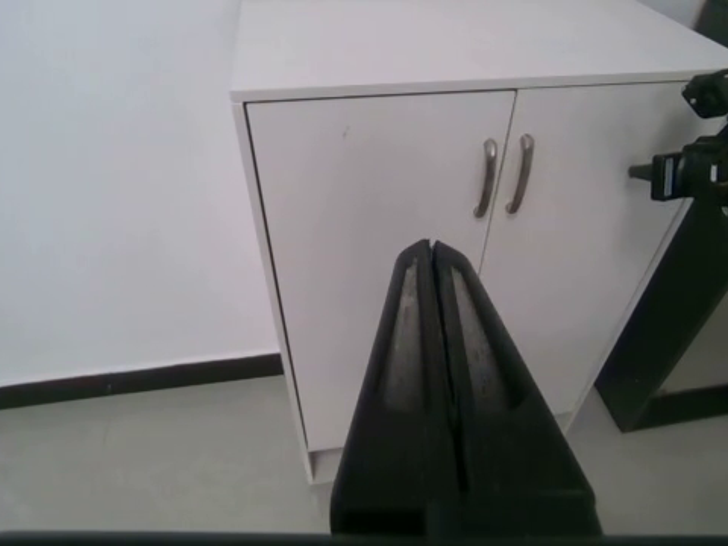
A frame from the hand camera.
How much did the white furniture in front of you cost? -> Can't tell from the photo
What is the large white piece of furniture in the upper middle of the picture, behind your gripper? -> A two-door cabinet
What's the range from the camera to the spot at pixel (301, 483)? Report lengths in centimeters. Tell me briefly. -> About 102.0cm from the camera.
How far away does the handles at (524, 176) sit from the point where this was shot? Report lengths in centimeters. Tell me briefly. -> Maybe 53.1cm.
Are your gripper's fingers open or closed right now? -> My gripper's fingers are closed.
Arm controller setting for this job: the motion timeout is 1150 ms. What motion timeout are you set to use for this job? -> The motion timeout is set to 1150 ms.
